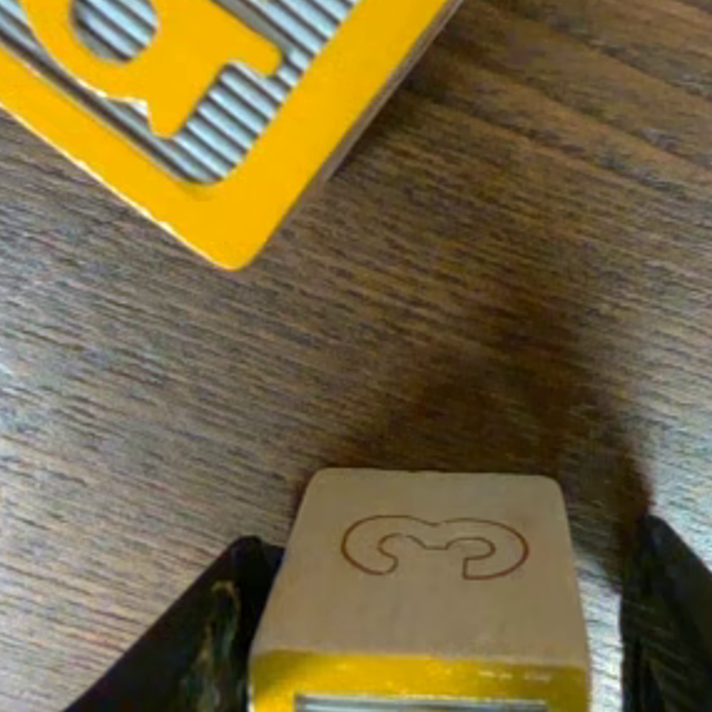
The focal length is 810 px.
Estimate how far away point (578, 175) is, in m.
0.084
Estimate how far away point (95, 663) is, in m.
0.108
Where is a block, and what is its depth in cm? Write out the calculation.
Location: (421, 626)
Endpoints: (267, 604), (578, 604)
Span in the image = 578 - 267 = 311 px
Actual span ≈ 2.9 cm
Distance from the camera = focal length × actual span / span in the image = 810 × 2.9 / 311 = 7.6 cm
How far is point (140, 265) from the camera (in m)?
0.090
